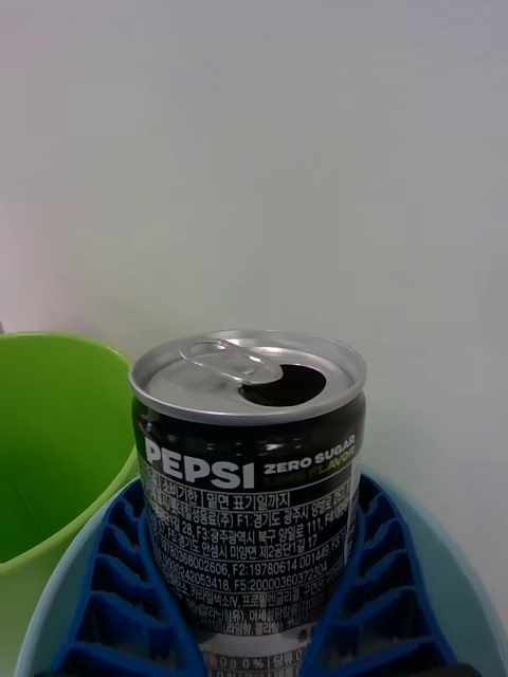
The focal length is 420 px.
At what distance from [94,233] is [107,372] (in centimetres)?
15.5

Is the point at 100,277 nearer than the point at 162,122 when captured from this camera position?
No

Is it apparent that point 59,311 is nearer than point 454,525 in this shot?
No

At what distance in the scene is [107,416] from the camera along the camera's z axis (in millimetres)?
300

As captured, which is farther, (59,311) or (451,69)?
(59,311)

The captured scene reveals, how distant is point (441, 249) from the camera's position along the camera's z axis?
22.7cm

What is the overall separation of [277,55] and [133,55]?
0.105 metres

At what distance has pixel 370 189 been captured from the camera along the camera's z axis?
9.12 inches

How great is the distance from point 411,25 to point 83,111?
9.31 inches

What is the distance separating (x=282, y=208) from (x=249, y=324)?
0.095 meters

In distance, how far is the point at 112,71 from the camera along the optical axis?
0.281 m

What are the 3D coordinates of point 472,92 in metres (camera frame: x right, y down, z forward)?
(0.102, -0.114, 0.188)

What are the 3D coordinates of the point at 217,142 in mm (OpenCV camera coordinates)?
(-21, -128, 266)

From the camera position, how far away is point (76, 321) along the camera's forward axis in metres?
0.453

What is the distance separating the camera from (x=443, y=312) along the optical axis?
0.242m

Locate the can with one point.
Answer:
(251, 465)

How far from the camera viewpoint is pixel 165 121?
0.278 metres

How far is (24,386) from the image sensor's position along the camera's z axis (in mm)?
297
